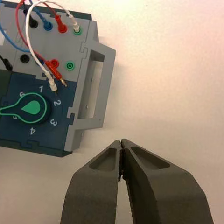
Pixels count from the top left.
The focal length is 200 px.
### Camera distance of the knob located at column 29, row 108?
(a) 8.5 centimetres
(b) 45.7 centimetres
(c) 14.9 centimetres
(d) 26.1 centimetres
d

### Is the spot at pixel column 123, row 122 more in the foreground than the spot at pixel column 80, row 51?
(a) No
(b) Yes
a

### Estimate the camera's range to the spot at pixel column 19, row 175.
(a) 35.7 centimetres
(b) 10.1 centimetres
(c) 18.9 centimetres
a

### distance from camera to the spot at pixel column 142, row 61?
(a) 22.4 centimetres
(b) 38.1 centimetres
b

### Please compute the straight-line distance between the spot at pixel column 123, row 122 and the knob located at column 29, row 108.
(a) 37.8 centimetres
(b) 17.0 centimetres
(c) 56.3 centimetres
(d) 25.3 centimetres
b

